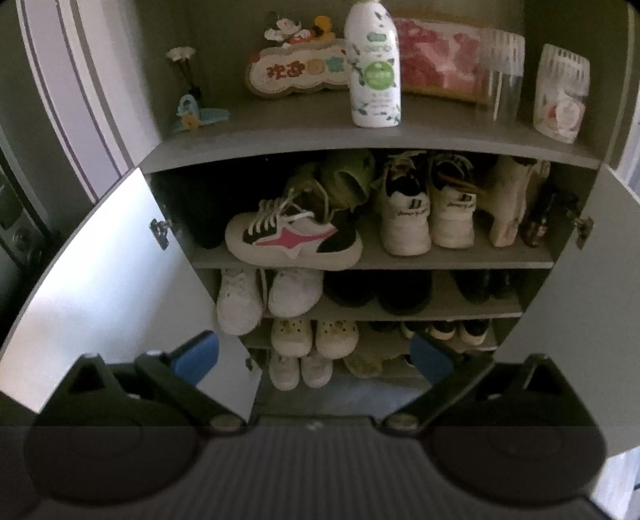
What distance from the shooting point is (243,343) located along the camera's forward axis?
81.0 centimetres

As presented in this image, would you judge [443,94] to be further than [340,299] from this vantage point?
No

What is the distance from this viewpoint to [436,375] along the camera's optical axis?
10.4cm

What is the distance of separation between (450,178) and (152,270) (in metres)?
0.505

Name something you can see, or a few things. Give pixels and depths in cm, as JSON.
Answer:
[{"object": "pink-marked sneaker", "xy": [292, 238], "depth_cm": 46.8}, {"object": "shoe cabinet", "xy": [365, 262], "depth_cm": 51.0}]

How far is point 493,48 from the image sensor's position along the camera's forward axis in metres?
0.261

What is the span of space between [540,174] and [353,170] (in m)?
0.333

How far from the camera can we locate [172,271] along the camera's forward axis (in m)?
0.504

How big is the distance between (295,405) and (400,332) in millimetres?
516

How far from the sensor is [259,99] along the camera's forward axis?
51.1 centimetres

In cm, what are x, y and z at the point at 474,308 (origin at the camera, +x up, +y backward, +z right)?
(-10.5, -59.6, 34.1)

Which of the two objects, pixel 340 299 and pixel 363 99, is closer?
pixel 363 99

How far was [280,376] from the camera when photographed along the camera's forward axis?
0.880 meters

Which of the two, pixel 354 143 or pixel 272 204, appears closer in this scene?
pixel 354 143

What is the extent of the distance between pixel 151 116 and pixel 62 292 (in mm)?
316

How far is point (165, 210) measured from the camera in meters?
0.477

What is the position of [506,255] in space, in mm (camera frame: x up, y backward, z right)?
(10, -474, 340)

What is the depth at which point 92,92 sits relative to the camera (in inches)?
11.37
